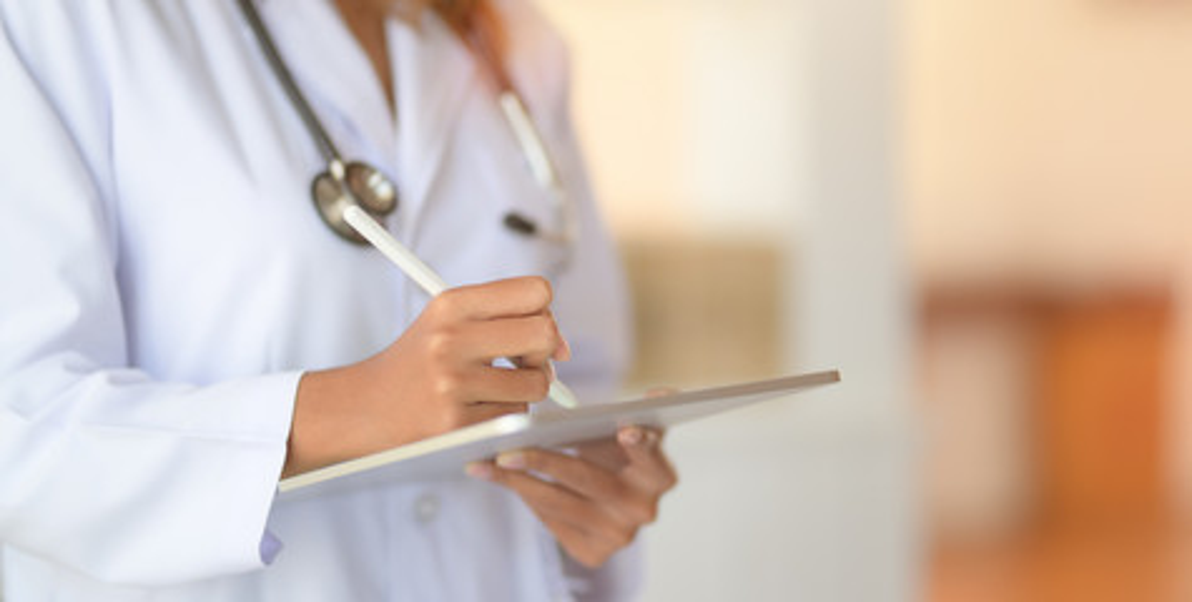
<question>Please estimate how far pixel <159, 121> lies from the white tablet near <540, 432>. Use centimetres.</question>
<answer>25.5 centimetres</answer>
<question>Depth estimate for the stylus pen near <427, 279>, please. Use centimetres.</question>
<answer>88.5 centimetres</answer>
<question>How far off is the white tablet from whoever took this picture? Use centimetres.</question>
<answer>81.7 centimetres</answer>
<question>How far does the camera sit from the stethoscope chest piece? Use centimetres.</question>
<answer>95.8 centimetres</answer>
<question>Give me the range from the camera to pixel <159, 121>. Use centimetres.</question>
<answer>93.1 centimetres</answer>
